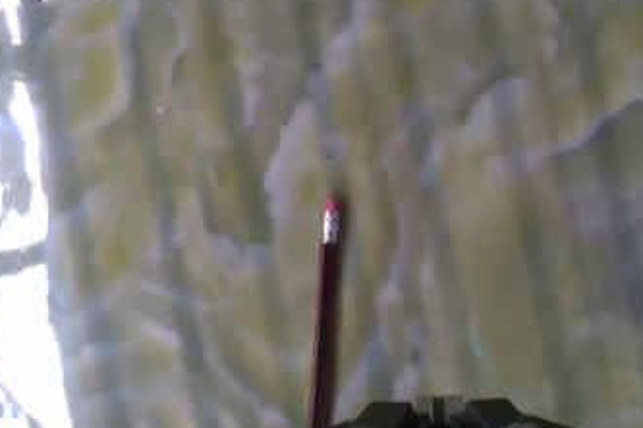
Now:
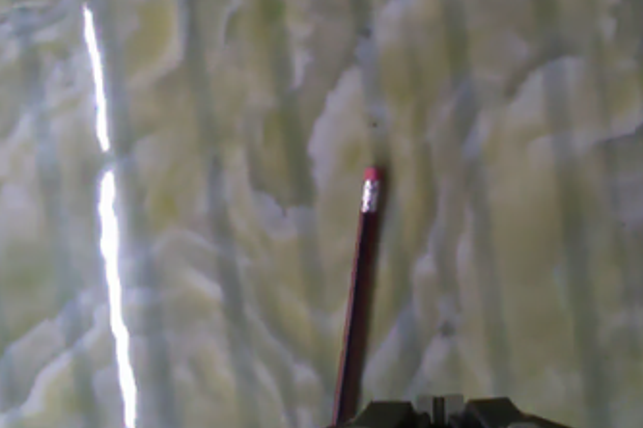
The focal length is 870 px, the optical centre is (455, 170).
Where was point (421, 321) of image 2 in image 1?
[389, 349]
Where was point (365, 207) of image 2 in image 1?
[326, 238]
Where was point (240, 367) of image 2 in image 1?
[203, 416]
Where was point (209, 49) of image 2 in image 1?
[157, 93]
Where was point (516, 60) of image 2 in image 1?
[465, 84]
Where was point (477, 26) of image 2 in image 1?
[425, 53]
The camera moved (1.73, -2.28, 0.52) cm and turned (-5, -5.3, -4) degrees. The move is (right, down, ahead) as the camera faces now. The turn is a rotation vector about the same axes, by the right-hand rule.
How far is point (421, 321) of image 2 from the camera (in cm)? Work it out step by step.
Same point in image 1: (389, 349)
Lens distortion: small
Without the rotation = (389, 349) rotated by (5, 5.3, 4) degrees = (460, 268)
Disparity in y = 268 - 321 = -53 px
Pixels from centre = 268 - 170 = 98 px
Depth = (focal length * move down - pixels from centre * move ahead) / disparity = (870 * (-2.28) - 98 * 0.52) / (-53) = (-1983.6 - 50.96) / (-53) = -2034.56 / (-53) = 38.4 cm
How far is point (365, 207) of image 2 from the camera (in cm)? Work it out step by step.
Same point in image 1: (326, 238)
Lens distortion: small
Without the rotation = (326, 238) rotated by (5, 5.3, 4) degrees = (406, 155)
Disparity in y = 155 - 207 = -52 px
Pixels from centre = 155 - 170 = -15 px
Depth = (focal length * move down - pixels from centre * move ahead) / disparity = (870 * (-2.28) - (-15) * 0.52) / (-52) = (-1983.6 - (-7.8)) / (-52) = -1975.8 / (-52) = 38.0 cm
